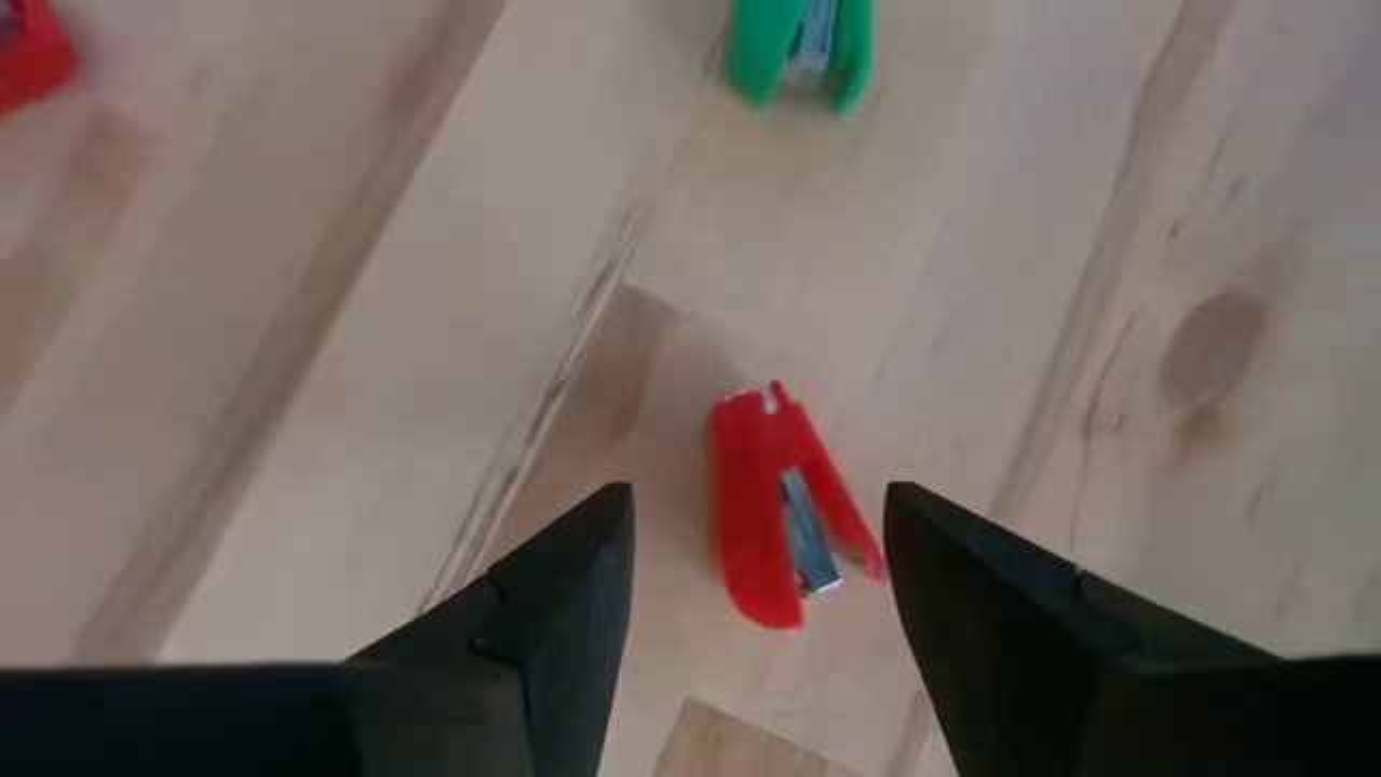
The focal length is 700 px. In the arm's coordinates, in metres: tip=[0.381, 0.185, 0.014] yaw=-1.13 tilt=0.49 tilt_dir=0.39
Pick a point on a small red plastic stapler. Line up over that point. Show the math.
Small red plastic stapler: at (788, 529)
Spot straight below the gripper: (768, 506)
Offset right in the picture ≈ 0.003 m
Offset up in the picture ≈ -0.004 m
Picture right, in the arm's axes = (cos(yaw), sin(yaw)) = (cos(-1.13), sin(-1.13)) = (0.427, -0.904)
Picture up, in the arm's axes = (-sin(yaw), cos(yaw)) = (0.904, 0.427)
Move = offset right * picture right + offset up * picture up = 0.003 * (0.427, -0.904) + (-0.004) * (0.904, 0.427) = (-0.002, -0.004) m
Goal = tip + move = (0.381, 0.185) + (-0.002, -0.004) = (0.379, 0.181) m
Distance to move = sqrt((-0.002)^2 + (-0.004)^2) = 0.004 m
Lined up before the move (within 0.02 m)? 0.004 < 0.02, so yes
